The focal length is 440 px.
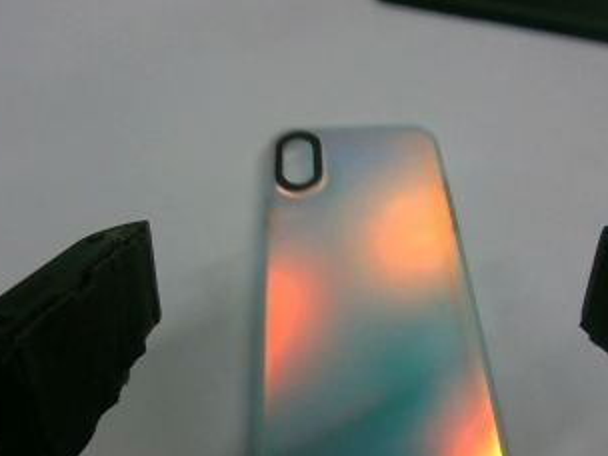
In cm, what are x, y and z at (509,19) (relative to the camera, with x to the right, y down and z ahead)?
(11.7, -11.9, 23.8)

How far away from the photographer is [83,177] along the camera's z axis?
192mm

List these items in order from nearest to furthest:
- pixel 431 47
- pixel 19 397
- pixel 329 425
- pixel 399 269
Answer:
pixel 19 397
pixel 329 425
pixel 399 269
pixel 431 47

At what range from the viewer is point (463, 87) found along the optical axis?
21.6 cm

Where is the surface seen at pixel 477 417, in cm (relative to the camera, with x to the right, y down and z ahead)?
(5.5, 6.0, 13.5)

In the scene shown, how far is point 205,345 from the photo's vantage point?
0.15 metres

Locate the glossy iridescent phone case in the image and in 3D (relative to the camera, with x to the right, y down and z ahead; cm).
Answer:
(371,305), at (2.4, 2.8, 15.5)

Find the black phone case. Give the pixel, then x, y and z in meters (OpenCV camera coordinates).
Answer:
(521,3), at (0.123, -0.128, 0.237)

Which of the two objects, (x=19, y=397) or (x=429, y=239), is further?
(x=429, y=239)

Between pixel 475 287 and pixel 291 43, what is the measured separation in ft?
0.53

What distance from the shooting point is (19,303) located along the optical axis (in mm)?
64

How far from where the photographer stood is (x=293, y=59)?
230 millimetres

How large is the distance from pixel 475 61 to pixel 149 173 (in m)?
0.18

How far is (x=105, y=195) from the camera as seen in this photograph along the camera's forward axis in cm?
18.7

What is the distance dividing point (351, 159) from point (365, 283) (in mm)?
60

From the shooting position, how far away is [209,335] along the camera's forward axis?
0.508 feet

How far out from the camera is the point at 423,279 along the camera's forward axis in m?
0.16

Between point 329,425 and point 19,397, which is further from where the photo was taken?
point 329,425

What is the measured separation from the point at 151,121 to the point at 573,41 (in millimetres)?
232
